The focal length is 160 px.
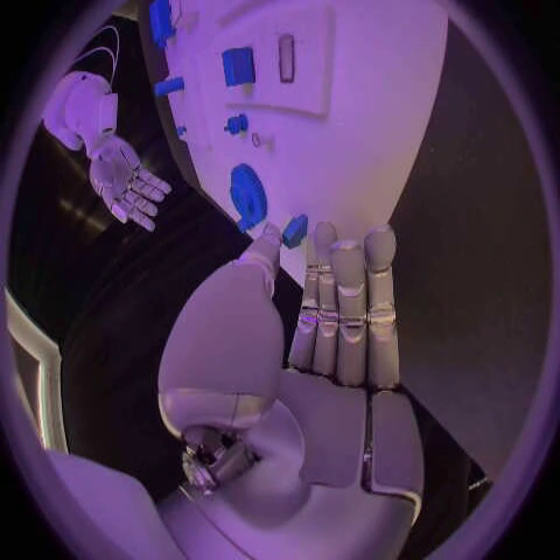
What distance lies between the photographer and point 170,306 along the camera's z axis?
1.946 ft

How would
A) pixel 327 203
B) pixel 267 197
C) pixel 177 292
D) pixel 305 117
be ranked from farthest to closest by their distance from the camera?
pixel 177 292 → pixel 267 197 → pixel 327 203 → pixel 305 117

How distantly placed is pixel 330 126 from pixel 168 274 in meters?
0.836

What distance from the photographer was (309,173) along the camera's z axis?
123 mm

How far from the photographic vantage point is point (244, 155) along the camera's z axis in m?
0.170

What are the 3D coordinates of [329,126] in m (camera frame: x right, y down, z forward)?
(0.032, -0.082, 0.084)

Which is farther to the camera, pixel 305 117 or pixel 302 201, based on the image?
pixel 302 201

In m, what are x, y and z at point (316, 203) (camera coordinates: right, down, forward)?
(0.032, -0.056, 0.136)

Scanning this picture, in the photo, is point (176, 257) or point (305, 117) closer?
point (305, 117)

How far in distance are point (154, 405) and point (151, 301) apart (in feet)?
1.260

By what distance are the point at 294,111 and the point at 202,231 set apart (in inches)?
32.51

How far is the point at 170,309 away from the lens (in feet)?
1.921

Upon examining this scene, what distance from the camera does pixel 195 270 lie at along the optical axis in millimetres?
670

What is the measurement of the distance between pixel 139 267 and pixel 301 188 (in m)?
1.019

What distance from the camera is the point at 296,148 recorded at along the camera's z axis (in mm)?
116

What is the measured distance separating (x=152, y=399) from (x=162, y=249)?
2.075 feet

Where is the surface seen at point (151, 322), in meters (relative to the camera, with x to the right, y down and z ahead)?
(-0.589, 0.154, 0.561)

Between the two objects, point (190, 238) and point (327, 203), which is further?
point (190, 238)

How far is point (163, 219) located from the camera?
0.864 m

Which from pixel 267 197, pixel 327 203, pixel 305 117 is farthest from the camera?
pixel 267 197

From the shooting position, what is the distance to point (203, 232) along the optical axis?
77.8cm

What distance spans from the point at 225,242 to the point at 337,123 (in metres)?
0.727

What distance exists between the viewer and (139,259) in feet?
2.382
